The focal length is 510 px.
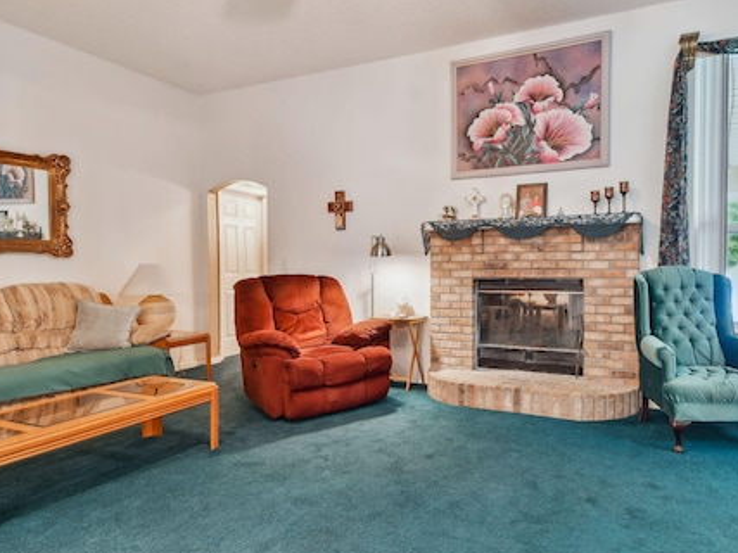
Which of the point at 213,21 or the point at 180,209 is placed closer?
the point at 213,21

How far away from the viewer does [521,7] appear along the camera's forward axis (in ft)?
11.7

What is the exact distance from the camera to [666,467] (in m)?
2.53

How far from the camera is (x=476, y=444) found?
301cm

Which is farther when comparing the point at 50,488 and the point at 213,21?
the point at 213,21

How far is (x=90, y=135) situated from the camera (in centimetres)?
489

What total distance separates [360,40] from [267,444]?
3204 millimetres

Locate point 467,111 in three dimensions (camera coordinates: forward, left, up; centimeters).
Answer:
(424, -86, 142)

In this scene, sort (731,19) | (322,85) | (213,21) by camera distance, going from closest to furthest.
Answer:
1. (731,19)
2. (213,21)
3. (322,85)

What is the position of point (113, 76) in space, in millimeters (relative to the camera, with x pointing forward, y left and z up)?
(5035, 2320, 1857)

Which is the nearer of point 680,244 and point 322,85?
point 680,244

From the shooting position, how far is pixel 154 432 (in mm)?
3424

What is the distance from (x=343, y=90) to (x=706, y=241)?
3450mm

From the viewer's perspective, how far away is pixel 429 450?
296 centimetres

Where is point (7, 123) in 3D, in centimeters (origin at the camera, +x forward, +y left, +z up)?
(437, 276, 120)

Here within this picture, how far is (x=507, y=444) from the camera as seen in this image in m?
2.98

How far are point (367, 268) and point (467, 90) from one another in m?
1.84

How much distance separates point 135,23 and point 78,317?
2.31 metres

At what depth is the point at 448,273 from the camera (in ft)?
14.2

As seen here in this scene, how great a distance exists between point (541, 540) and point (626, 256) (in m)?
2.34

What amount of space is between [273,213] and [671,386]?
13.2 ft

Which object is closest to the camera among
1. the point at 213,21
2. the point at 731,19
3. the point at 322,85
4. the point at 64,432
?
the point at 64,432

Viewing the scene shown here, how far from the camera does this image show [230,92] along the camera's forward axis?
5666 millimetres
